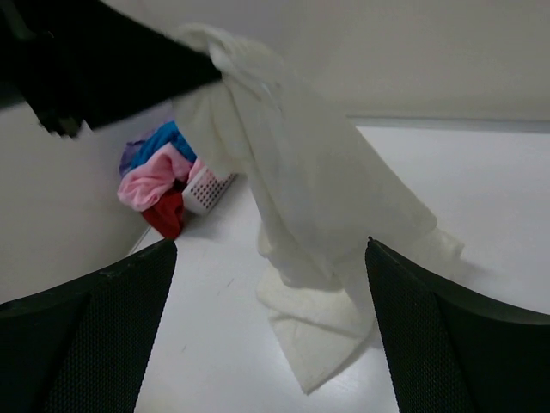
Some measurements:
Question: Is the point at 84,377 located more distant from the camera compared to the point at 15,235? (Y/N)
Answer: N

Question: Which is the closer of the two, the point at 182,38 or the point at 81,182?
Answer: The point at 182,38

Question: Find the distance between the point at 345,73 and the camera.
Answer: 64.6 cm

